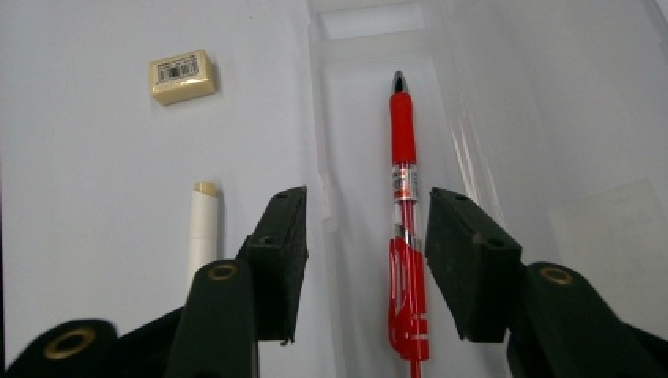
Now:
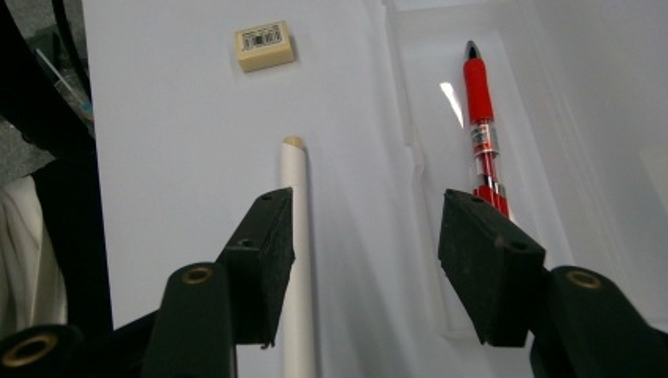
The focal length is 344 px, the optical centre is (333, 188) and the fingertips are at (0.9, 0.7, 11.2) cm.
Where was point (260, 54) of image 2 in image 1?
[176, 87]
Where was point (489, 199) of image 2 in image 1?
[404, 252]
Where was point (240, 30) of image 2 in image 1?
[155, 61]
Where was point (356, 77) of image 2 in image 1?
[279, 111]
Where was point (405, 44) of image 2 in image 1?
[333, 73]
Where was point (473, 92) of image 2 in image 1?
[397, 130]
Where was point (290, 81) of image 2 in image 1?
[210, 116]
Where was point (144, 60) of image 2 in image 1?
[56, 92]
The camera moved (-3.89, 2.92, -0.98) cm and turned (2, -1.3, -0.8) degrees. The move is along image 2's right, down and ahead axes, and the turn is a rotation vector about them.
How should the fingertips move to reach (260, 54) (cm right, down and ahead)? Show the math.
Match in image 1: (176, 87)
Lens distortion: small
Without the rotation = (176, 87) rotated by (-2, 1.3, 0.8) degrees = (188, 99)
Disparity in x = 188 − 260 = -72 px
Pixels from centre = 188 − 333 = -145 px
Depth = (focal length × move right − pixels from centre × move ahead) / disparity = (344 × (-3.89) − (-145) × (-0.98)) / (-72) = (-1338.16 − 142.1) / (-72) = -1480.26 / (-72) = 20.6 cm
Right of the camera = (x − centre x) × depth / focal length = (260 − 333) × 20.6 / 344 = -4.4 cm
Down from the camera = (y − centre y) × depth / focal length = (54 − 188) × 20.6 / 344 = -8.0 cm
From the fingertips = (right, down, depth) − fingertips = (-4.4, -8.0, 20.6) − (0.9, 0.7, 11.2) = (-5.3, -8.7, 9.4) cm
Between the fingers? no
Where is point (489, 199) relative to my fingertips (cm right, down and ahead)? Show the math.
Match in image 1: (404, 252)
Lens distortion: small
Without the rotation = (404, 252) rotated by (-2, 1.3, 0.8) degrees = (412, 266)
Disparity in x = 412 − 489 = -77 px
Pixels from centre = 412 − 333 = 79 px
Depth = (focal length × move right − pixels from centre × move ahead) / disparity = (344 × (-3.89) − 79 × (-0.98)) / (-77) = (-1338.16 − (-77.42)) / (-77) = -1260.74 / (-77) = 16.4 cm
Right of the camera = (x − centre x) × depth / focal length = (489 − 333) × 16.4 / 344 = 7.4 cm
Down from the camera = (y − centre y) × depth / focal length = (199 − 188) × 16.4 / 344 = 0.5 cm
From the fingertips = (right, down, depth) − fingertips = (7.4, 0.5, 16.4) − (0.9, 0.7, 11.2) = (6.5, -0.2, 5.2) cm
Between the fingers? no
